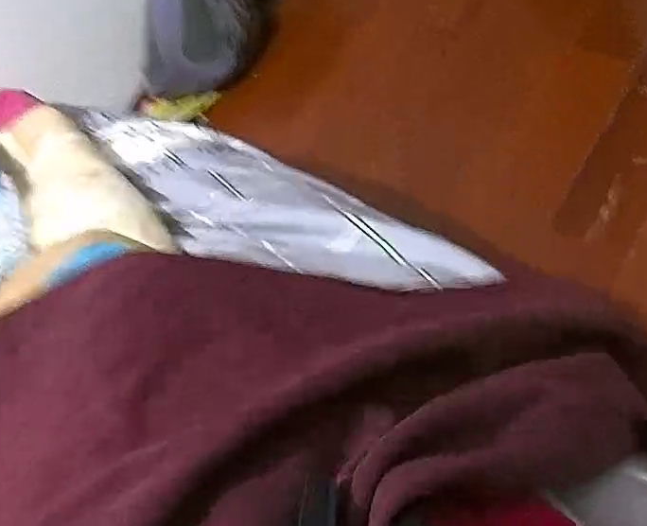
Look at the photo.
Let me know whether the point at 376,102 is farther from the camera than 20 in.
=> Yes
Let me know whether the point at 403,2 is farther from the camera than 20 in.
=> Yes
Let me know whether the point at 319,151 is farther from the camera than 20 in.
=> Yes
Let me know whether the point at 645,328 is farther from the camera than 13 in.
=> Yes
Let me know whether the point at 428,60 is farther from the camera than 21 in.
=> Yes
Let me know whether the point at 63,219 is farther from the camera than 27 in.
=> No
